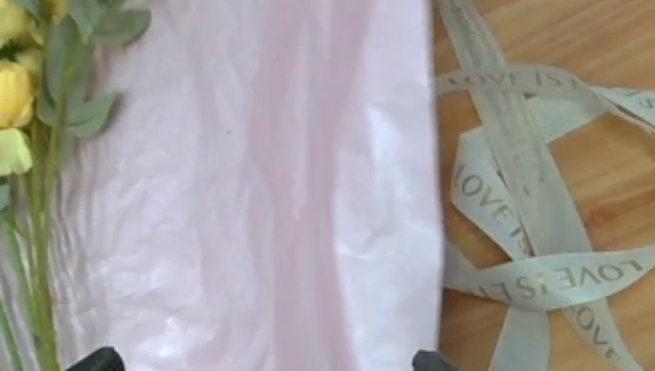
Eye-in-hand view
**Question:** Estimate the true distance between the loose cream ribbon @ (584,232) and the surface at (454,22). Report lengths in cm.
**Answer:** Around 13.1 cm

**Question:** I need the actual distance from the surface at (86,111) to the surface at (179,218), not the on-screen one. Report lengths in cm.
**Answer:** Around 9.9 cm

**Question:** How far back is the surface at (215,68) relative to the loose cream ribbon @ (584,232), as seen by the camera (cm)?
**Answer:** Around 11.5 cm

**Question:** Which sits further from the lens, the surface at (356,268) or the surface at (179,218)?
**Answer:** The surface at (179,218)

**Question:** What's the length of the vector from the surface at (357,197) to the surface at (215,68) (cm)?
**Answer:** Around 13.1 cm

